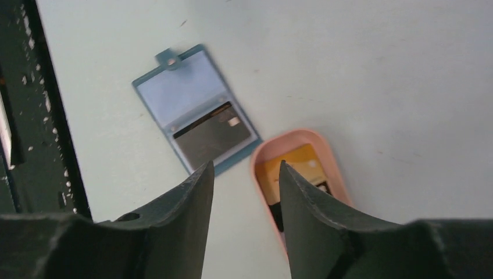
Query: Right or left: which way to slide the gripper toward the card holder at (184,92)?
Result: left
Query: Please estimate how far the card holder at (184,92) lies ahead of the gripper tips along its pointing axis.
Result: 16.5 cm
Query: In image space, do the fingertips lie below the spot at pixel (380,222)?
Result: no
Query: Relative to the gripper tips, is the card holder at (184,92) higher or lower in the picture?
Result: higher
